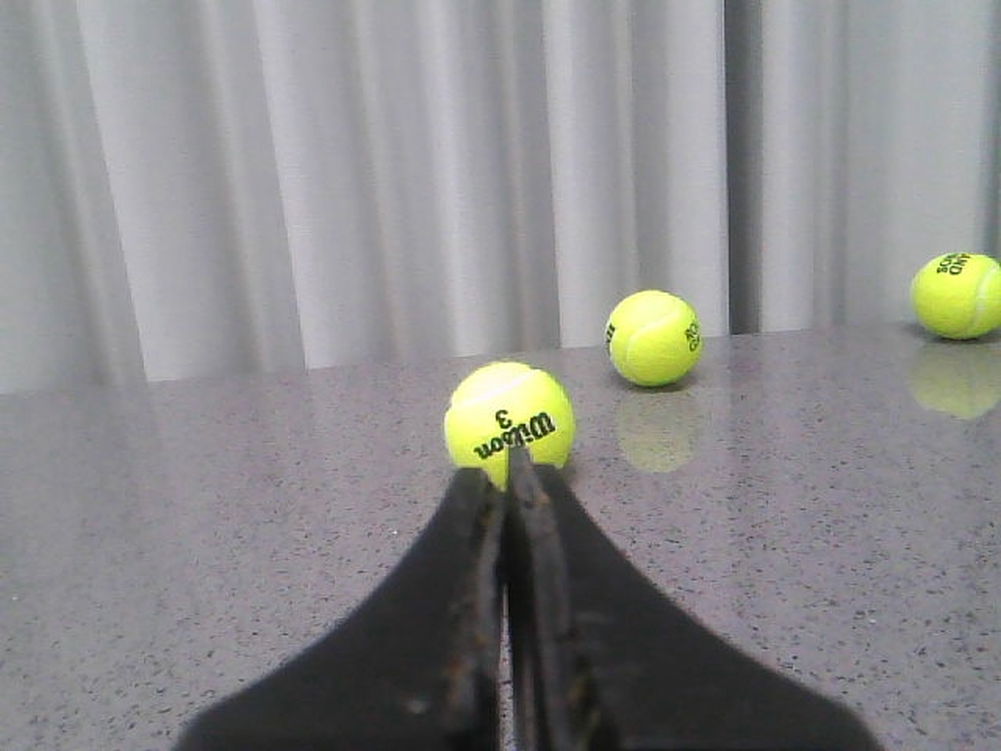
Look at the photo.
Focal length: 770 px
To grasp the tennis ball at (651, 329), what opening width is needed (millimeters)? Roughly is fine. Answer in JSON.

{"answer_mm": 62}

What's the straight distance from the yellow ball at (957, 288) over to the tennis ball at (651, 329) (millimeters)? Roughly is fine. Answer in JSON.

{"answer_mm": 235}

